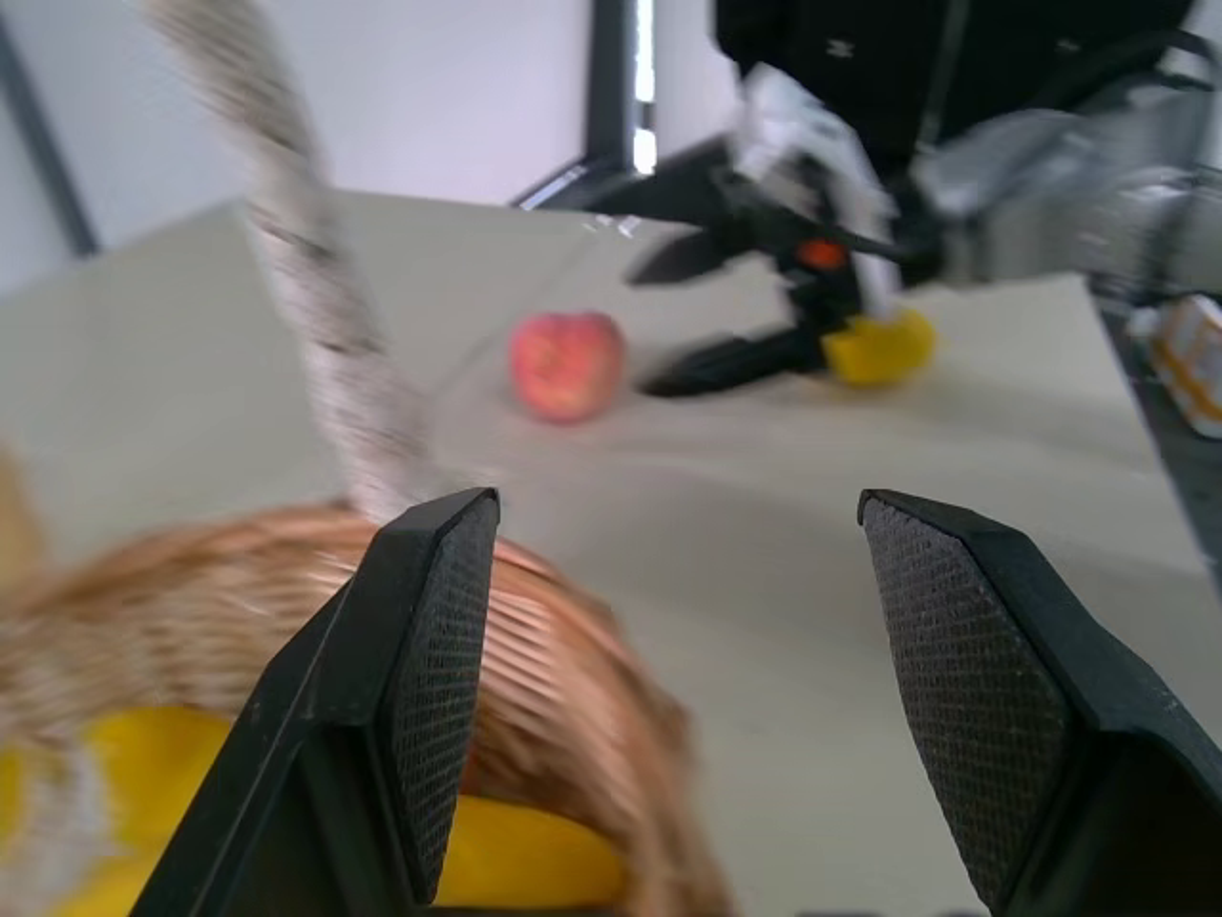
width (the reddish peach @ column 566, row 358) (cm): 6.1
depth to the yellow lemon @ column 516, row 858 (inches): 6.7
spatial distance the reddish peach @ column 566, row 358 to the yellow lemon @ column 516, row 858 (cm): 27.1
